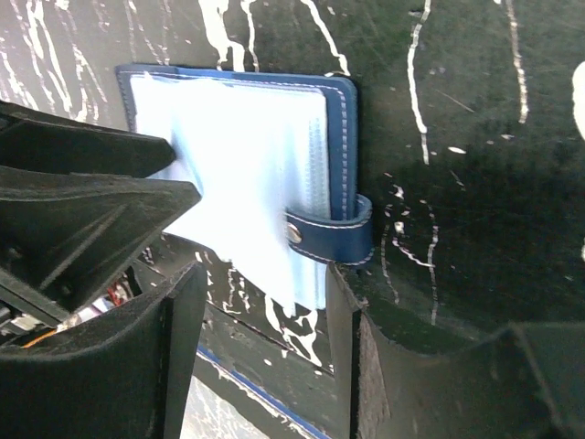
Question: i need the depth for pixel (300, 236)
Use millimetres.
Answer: 155 mm

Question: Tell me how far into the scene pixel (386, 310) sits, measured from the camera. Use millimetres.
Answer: 94 mm

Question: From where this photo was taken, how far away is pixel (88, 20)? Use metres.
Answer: 0.231 m

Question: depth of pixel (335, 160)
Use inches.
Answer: 5.7 in

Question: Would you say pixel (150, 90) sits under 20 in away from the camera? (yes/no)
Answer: yes

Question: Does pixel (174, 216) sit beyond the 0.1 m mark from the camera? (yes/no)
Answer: yes

